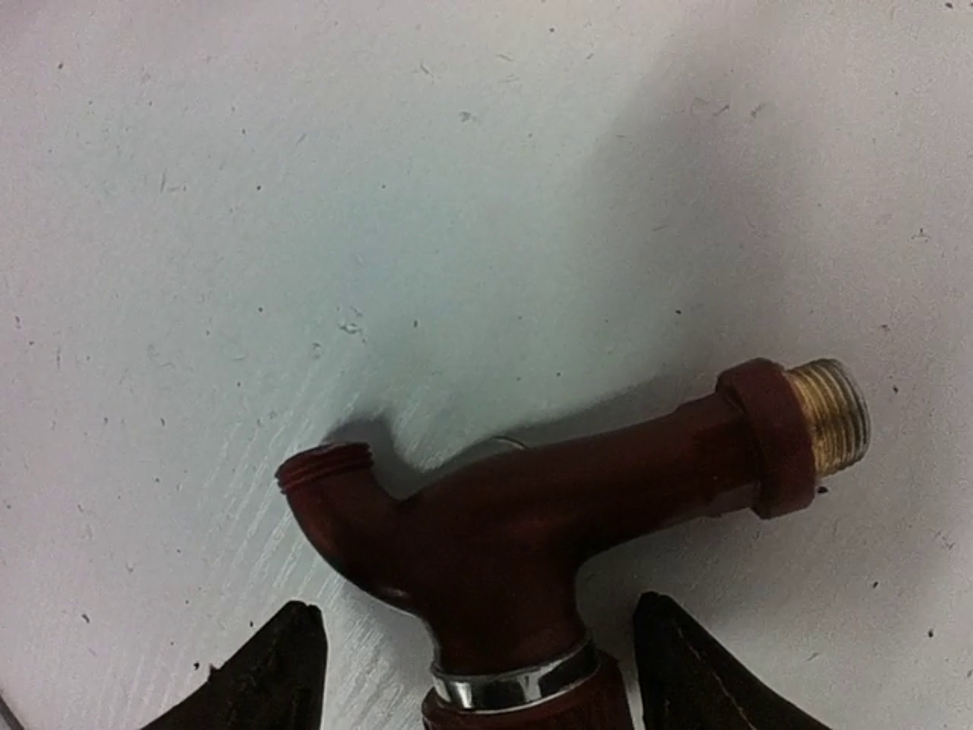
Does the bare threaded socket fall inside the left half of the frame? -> no
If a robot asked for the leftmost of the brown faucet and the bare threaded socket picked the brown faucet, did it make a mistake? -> no
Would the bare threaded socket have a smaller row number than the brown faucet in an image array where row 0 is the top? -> yes
